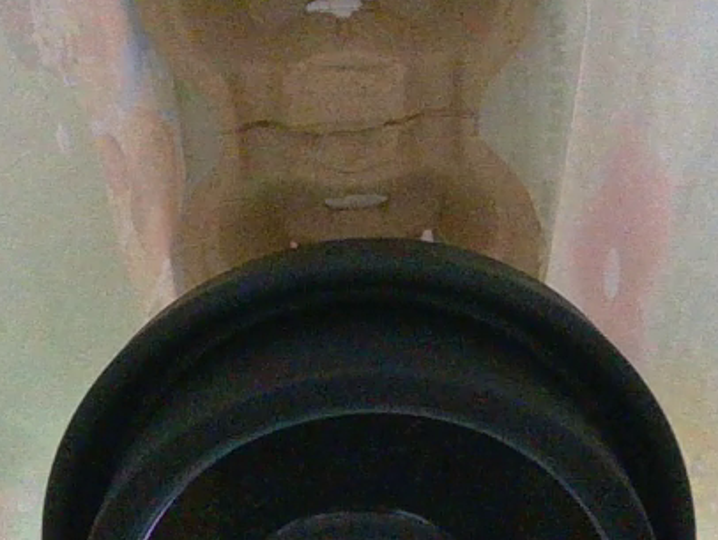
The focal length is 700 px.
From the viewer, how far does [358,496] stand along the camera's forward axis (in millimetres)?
74

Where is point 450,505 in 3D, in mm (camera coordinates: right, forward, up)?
(10, 74, -26)

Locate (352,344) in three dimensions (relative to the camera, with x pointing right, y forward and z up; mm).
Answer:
(-1, 75, -8)

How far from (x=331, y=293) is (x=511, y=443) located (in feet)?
0.09

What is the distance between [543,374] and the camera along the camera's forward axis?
82 millimetres

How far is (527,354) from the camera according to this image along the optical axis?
0.09 m

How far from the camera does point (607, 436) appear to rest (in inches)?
3.51

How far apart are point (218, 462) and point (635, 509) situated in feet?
0.15

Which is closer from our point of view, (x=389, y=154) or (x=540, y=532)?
(x=540, y=532)

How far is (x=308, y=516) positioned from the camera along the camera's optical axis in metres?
0.07

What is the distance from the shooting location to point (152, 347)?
0.279 feet

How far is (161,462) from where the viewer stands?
0.07 meters

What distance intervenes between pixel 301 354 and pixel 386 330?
1.0 centimetres

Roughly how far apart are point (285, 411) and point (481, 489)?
0.077ft

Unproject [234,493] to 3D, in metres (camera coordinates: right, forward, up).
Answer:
(-0.013, 0.073, -0.024)

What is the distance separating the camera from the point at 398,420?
7.3 centimetres

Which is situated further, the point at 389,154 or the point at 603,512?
the point at 389,154

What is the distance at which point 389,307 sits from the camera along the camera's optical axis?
85mm

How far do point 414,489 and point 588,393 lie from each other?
0.03 metres

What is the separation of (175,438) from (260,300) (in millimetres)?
21
